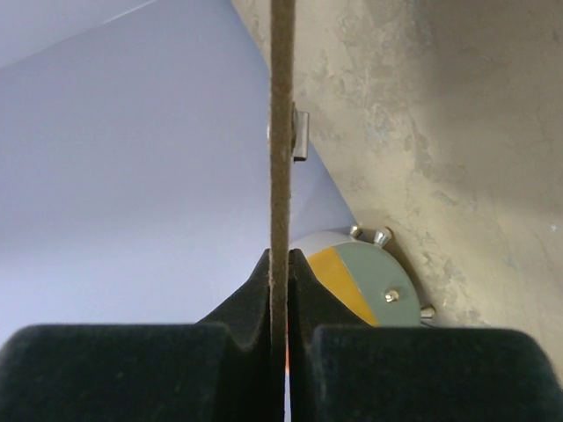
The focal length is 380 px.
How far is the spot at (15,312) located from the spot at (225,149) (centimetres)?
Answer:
44 centimetres or so.
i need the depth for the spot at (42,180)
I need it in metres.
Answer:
Maybe 0.63 metres.
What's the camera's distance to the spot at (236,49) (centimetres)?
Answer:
Somewhere near 70 centimetres.
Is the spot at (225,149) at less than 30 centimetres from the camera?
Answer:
no
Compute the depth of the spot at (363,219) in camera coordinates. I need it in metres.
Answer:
It's about 0.67 metres away.
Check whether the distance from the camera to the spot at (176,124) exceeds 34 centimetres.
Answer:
yes
